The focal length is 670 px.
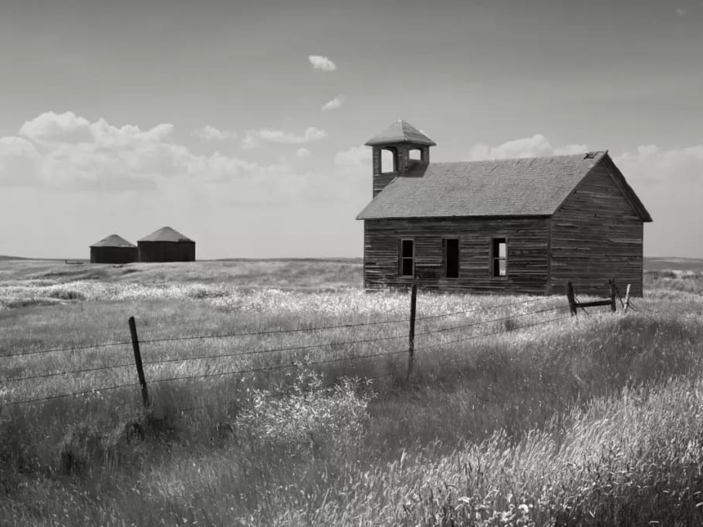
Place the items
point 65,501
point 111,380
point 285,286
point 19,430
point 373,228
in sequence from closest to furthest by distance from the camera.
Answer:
point 65,501
point 19,430
point 111,380
point 373,228
point 285,286

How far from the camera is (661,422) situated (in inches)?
243

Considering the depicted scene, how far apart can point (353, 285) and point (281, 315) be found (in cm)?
2090

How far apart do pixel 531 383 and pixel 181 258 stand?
62.0 metres

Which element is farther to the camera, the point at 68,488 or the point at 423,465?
the point at 68,488

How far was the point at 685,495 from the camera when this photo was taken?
562cm

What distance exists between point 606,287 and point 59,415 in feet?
82.6

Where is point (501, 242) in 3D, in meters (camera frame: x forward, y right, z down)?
(29.41, 6.53, -0.91)

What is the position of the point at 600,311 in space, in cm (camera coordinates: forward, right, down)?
(1785, 660, 127)

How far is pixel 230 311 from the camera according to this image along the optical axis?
22257 millimetres

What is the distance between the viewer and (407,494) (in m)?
4.60

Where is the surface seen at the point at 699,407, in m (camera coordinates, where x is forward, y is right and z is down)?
(6.55, 3.38, 1.40)

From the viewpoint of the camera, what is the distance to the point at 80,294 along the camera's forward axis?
31.3m

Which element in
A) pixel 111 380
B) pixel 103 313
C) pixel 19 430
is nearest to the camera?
pixel 19 430

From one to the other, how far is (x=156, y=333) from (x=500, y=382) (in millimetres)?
9751

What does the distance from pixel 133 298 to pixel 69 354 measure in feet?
53.8

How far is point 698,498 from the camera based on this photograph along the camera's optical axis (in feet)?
18.5

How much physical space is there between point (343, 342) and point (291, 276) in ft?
123

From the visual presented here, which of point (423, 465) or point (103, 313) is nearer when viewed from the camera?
point (423, 465)

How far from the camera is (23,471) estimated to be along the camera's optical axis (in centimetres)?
743

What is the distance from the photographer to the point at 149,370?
10.6 meters

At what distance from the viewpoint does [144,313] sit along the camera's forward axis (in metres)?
21.3

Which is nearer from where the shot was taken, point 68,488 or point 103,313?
point 68,488
